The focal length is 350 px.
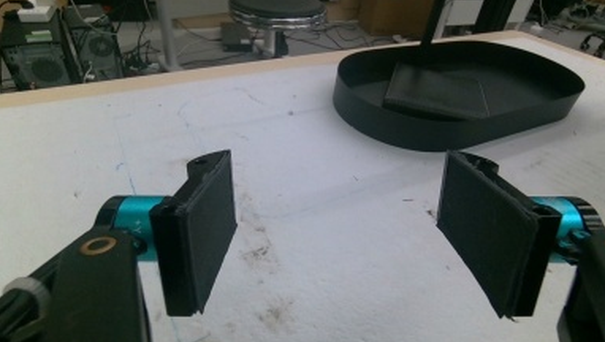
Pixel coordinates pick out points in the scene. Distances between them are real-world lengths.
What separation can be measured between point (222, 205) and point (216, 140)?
7.63 inches

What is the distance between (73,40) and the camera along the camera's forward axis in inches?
50.44

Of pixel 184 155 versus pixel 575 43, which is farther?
pixel 575 43

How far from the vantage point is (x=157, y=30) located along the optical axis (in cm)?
184.2

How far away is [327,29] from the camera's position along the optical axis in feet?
8.46

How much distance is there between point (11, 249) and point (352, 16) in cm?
285.9

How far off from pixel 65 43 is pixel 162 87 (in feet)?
3.78

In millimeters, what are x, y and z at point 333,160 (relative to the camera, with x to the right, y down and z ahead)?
(24, -8, 271)

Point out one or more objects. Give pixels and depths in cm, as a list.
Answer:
- flat dark square plate (437, 92): 34.6 cm
- tray (368, 110): 29.0 cm

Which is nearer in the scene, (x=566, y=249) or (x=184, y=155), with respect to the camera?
(x=566, y=249)

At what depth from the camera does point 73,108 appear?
0.30 metres

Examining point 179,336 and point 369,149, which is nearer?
point 179,336

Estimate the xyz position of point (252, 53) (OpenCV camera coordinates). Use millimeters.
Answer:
(-301, -713, 2080)

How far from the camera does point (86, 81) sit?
131.2cm

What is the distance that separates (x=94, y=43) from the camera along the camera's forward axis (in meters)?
1.32

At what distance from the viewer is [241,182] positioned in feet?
0.80

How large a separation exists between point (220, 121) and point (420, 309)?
217 millimetres

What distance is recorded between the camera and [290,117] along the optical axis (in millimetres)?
318
